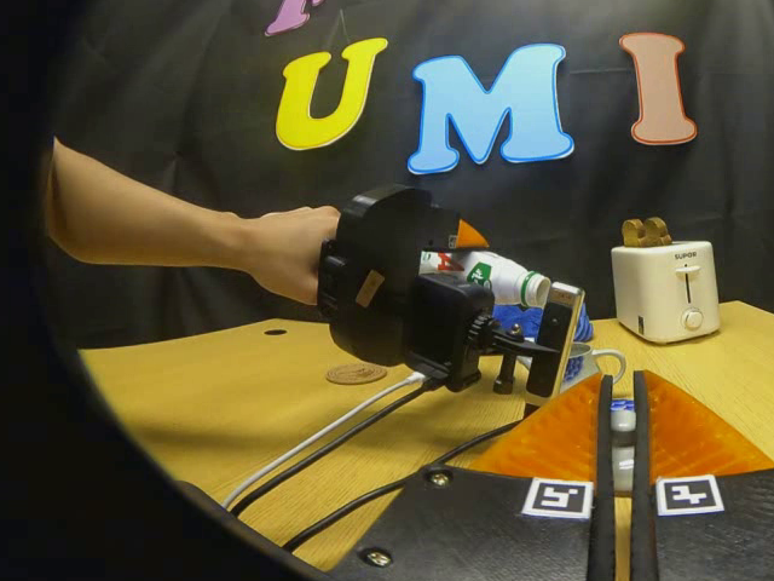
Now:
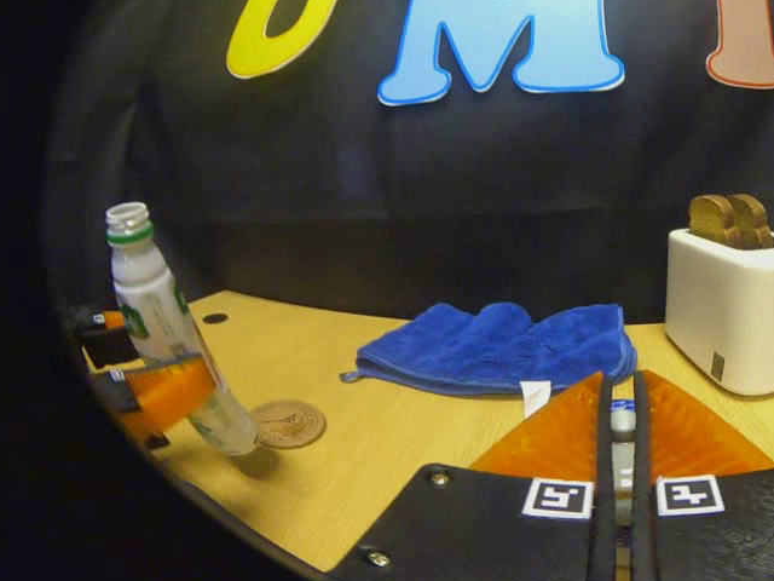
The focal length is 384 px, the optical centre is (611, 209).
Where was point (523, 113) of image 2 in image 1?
[508, 176]
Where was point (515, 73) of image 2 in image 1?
[502, 149]
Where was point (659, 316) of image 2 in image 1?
[613, 312]
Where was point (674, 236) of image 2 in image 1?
[614, 251]
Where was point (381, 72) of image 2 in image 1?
[408, 149]
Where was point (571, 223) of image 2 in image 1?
[546, 248]
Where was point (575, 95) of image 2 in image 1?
[542, 162]
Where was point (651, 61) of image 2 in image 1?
[592, 130]
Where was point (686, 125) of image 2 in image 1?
[620, 175]
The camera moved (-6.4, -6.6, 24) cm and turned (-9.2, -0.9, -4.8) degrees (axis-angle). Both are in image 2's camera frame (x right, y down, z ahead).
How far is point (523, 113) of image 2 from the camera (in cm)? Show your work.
Same point in image 1: (508, 176)
Lens distortion: too large to triangulate
Depth ~ 50.6 cm
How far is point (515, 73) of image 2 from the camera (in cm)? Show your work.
Same point in image 1: (502, 149)
Lens distortion: too large to triangulate
Depth ~ 49.6 cm
